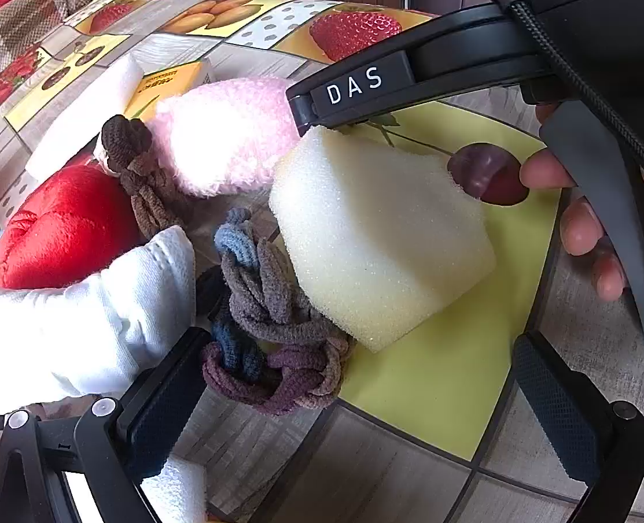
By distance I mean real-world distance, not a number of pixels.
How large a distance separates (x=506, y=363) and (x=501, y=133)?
11.0 cm

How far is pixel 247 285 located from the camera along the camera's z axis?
0.10 meters

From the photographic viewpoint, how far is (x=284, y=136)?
11.8 cm

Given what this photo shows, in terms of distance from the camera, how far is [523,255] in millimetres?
121

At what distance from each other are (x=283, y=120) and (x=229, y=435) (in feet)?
0.35

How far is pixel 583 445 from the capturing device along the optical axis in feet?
0.19

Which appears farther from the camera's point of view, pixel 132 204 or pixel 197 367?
pixel 132 204

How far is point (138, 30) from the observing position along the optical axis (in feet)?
0.95

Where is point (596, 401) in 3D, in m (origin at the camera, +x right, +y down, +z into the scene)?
(0.065, 0.036, 0.063)

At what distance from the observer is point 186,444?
0.339 feet

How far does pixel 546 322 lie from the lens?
10.8 centimetres

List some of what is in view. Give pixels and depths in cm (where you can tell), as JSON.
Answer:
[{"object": "pink fluffy plush", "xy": [224, 130], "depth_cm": 12.0}, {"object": "pale yellow foam sponge block", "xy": [381, 240]}]

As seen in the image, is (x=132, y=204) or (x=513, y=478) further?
(x=132, y=204)

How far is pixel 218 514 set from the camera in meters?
0.09

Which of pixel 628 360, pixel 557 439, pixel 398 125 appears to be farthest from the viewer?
pixel 398 125

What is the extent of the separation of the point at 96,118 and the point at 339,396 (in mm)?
189

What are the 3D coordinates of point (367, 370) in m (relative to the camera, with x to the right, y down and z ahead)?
(0.014, 0.035, 0.110)

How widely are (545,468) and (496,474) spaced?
0.02 m
